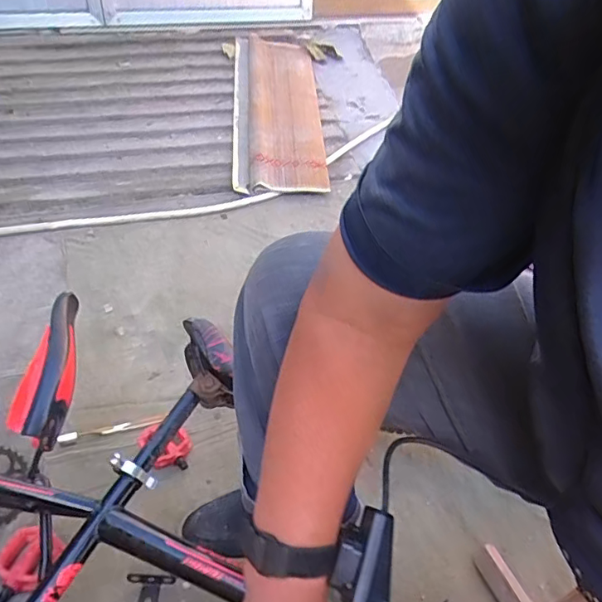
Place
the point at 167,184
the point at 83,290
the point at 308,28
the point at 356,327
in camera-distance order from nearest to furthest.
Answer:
the point at 356,327, the point at 83,290, the point at 167,184, the point at 308,28

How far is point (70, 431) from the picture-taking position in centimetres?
89.4

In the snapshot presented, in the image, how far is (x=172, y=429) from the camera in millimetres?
706

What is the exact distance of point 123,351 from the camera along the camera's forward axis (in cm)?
105.6

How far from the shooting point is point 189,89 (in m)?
1.57

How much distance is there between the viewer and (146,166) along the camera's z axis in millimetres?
1529

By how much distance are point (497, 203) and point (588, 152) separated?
0.06 m

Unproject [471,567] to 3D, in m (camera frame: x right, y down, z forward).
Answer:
(0.233, 0.365, 0.721)

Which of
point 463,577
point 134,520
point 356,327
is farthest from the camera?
point 463,577

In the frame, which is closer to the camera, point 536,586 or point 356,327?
point 356,327

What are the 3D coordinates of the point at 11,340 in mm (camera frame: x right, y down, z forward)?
(-594, 81, 1080)

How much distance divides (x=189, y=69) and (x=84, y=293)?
791 millimetres

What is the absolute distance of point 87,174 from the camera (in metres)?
1.50

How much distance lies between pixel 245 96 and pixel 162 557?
1.34m

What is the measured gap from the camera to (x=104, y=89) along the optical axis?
1599 millimetres

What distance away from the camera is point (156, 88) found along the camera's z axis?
1.54 meters

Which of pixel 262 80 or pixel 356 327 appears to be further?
pixel 262 80

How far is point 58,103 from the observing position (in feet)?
5.28

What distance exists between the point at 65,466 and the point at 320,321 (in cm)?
68.6

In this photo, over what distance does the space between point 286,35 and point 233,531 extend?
1.53 metres

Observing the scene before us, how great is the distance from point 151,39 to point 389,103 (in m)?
0.79

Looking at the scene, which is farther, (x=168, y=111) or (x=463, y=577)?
(x=168, y=111)

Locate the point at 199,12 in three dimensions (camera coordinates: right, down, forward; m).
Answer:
(-0.310, -0.881, 1.607)
